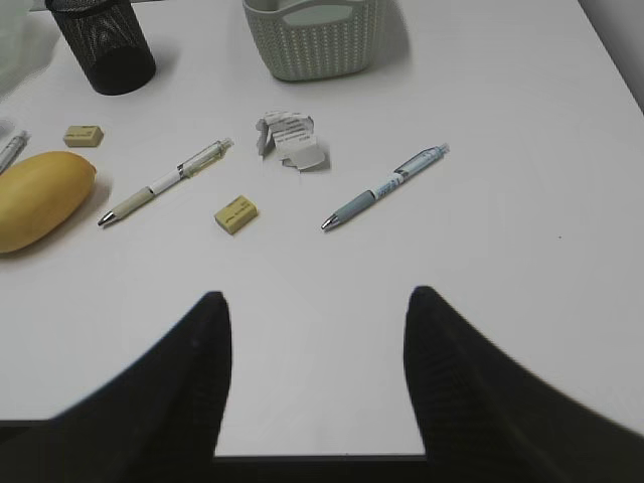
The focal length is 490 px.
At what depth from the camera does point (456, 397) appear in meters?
0.085

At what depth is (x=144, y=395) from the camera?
0.076 metres

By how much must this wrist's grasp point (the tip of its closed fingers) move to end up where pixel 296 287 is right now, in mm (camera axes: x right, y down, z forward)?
(-20, 25, 262)

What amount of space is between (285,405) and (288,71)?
0.342 m

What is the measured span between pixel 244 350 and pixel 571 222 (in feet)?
0.892

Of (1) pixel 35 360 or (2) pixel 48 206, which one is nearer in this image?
(1) pixel 35 360

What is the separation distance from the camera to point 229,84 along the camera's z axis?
54.9 centimetres

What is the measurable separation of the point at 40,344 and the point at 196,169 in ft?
0.640

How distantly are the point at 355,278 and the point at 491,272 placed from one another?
0.103 metres

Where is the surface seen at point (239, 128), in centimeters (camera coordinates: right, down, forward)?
(-8.5, -9.6, 50.3)

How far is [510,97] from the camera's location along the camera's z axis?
1.604ft

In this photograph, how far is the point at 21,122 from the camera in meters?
0.541

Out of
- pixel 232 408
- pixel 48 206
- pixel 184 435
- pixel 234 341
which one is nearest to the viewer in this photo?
pixel 184 435

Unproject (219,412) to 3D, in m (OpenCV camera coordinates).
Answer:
(-0.023, 0.042, 0.109)

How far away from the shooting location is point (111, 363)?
0.360 meters

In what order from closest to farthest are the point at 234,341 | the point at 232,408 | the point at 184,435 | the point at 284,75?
1. the point at 184,435
2. the point at 232,408
3. the point at 234,341
4. the point at 284,75

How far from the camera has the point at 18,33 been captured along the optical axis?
62.0 cm

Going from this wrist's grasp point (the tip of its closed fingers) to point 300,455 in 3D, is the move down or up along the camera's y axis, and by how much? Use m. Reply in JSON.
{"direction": "down", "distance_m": 0.121}

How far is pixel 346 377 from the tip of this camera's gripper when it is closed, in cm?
23.1

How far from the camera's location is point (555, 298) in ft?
1.170

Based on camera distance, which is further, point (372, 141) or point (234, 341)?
point (372, 141)

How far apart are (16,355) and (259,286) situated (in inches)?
7.32

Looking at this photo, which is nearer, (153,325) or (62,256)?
(153,325)

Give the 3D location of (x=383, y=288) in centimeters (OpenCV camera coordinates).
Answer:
(4.6, 5.0, 37.5)

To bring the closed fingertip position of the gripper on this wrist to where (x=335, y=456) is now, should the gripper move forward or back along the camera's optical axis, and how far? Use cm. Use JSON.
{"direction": "forward", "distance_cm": 18.9}

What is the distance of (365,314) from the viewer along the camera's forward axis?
363 mm

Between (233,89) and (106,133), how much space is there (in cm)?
14.1
